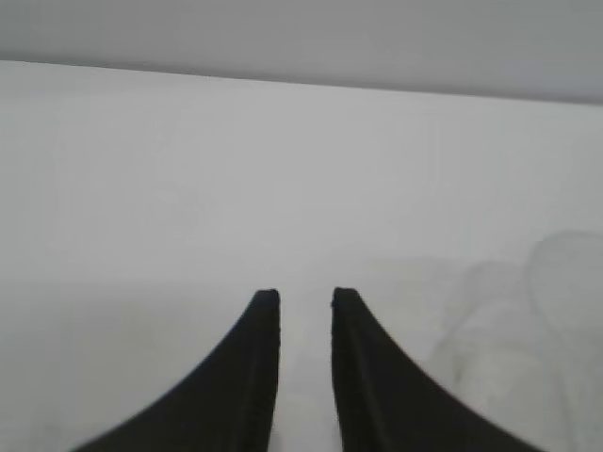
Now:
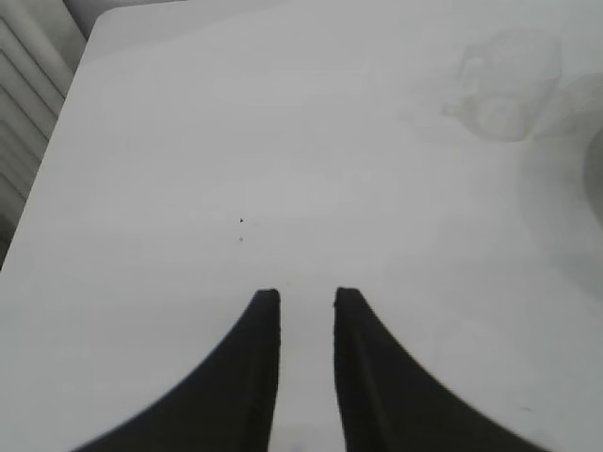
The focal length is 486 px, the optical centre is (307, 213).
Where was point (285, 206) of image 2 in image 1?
out of view
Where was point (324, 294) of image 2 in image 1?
out of view
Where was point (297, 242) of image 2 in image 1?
out of view
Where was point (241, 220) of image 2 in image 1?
out of view
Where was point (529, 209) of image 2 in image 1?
out of view
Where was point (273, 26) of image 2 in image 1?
[81, 151]
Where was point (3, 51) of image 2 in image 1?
out of view
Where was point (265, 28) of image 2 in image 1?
[62, 151]
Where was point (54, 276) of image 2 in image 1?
out of view
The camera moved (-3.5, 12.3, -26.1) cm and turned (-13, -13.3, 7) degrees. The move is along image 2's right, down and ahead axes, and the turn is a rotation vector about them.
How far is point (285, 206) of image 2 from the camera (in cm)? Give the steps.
Same point in image 1: out of view, so can't triangulate
Depth by eye: about 41.5 cm
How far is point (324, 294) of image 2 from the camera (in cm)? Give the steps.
Same point in image 1: out of view, so can't triangulate
Depth by eye: about 36.6 cm
